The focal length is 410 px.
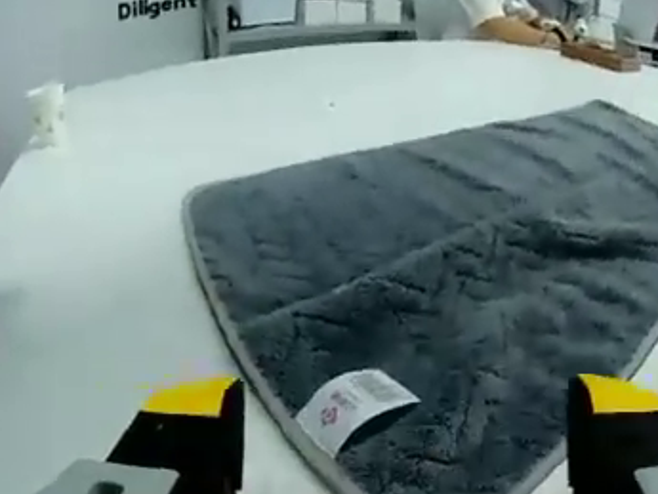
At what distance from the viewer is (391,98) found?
591mm

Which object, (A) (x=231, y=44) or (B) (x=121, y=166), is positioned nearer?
(B) (x=121, y=166)

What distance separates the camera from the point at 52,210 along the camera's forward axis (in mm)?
340

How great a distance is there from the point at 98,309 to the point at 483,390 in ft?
0.763

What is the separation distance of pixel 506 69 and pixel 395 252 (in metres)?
0.825

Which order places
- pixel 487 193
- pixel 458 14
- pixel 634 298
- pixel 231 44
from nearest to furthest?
pixel 634 298
pixel 487 193
pixel 458 14
pixel 231 44

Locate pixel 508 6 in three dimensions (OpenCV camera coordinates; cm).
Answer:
(75.3, -105.0, 141.3)

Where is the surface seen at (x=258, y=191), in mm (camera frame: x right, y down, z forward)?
(-60, -45, 335)

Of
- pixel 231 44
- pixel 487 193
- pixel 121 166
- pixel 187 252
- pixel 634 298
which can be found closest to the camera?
pixel 634 298

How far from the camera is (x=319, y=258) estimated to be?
264 mm

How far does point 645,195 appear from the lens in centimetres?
31.4

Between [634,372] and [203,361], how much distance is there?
0.234 meters

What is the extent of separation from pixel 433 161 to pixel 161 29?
99.88 inches

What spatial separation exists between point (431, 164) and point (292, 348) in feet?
0.796

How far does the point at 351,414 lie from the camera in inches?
6.27

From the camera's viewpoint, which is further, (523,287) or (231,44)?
(231,44)

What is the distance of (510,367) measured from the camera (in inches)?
7.29

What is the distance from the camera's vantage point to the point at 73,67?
2001mm

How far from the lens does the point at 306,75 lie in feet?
2.431

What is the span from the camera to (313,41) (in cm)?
262.4

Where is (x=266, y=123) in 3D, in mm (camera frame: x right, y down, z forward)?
(-85, -158, 506)

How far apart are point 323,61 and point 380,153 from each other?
582 mm

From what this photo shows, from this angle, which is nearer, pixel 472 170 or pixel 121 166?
pixel 472 170
